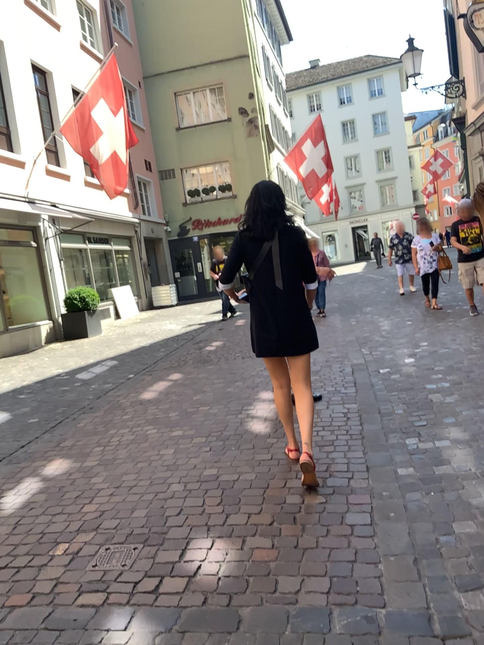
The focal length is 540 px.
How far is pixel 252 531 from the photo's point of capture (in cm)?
256

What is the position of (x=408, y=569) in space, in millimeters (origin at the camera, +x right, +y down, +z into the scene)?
(662, 996, 2160)

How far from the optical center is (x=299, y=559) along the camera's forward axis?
7.54 ft

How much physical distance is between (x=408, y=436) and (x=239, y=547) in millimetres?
1618

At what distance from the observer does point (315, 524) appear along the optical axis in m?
2.58

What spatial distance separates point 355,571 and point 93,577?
1.12 m

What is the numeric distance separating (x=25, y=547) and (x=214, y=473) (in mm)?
1120

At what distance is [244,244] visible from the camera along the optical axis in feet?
10.2

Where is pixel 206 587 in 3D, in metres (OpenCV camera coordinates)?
(-0.15, 1.07, 2.17)

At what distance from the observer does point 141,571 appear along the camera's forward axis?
92.0 inches

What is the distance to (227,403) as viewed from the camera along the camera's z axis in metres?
4.99

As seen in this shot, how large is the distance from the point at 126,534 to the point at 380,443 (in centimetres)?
173

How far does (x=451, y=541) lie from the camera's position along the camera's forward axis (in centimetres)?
230

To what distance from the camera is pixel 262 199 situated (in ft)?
9.85

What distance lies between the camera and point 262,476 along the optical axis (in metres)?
3.20

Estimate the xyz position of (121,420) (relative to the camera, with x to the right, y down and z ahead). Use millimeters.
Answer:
(-1089, 895, 4820)
